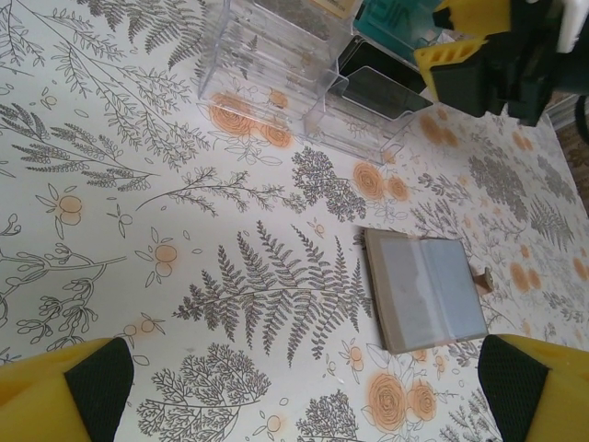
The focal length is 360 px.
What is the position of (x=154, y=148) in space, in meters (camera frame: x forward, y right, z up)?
(0.237, -0.095, 0.048)

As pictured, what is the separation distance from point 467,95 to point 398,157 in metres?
0.143

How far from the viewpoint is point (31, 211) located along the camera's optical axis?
185mm

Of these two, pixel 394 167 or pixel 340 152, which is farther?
pixel 394 167

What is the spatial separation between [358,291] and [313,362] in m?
0.073

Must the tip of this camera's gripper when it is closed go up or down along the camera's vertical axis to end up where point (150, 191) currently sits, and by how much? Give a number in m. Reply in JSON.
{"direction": "up", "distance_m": 0.053}

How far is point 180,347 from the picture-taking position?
20.2 centimetres

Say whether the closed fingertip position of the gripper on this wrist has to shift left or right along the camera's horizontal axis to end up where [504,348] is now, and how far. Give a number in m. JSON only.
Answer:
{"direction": "right", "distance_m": 0.046}

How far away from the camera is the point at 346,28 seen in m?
0.287

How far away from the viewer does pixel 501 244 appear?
458 millimetres

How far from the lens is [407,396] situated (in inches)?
11.03

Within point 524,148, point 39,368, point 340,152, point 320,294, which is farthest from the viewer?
point 524,148

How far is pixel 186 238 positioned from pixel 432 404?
23.8 cm

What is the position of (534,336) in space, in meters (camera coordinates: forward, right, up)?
(0.420, 0.280, -0.136)

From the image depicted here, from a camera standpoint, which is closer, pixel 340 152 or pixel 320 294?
pixel 320 294

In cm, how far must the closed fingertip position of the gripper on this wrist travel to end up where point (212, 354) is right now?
13.5

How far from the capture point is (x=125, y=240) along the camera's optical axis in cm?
20.7

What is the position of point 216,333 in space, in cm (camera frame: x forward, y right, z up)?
(21.6, -4.9, -6.8)

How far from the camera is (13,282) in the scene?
0.171 meters

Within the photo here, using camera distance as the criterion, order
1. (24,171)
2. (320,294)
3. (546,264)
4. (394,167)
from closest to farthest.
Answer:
(24,171) < (320,294) < (394,167) < (546,264)

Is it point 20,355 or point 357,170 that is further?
point 357,170

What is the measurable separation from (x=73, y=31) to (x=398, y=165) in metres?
0.309

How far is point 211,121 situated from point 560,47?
0.232 meters

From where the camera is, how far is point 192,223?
0.234m

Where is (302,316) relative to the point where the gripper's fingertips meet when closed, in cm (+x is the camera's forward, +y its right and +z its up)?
(16.0, 0.2, -3.3)

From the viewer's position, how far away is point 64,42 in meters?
0.229

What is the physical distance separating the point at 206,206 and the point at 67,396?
180mm
